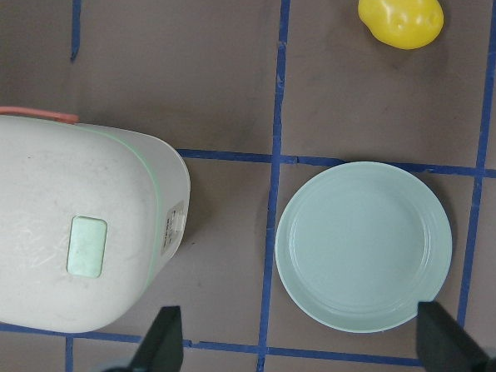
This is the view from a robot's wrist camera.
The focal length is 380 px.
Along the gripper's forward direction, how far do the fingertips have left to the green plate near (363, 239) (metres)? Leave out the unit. 0.293
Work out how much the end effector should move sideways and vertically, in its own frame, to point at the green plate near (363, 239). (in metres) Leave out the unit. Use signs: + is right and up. 0.100, -0.049
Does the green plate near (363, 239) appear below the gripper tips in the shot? no
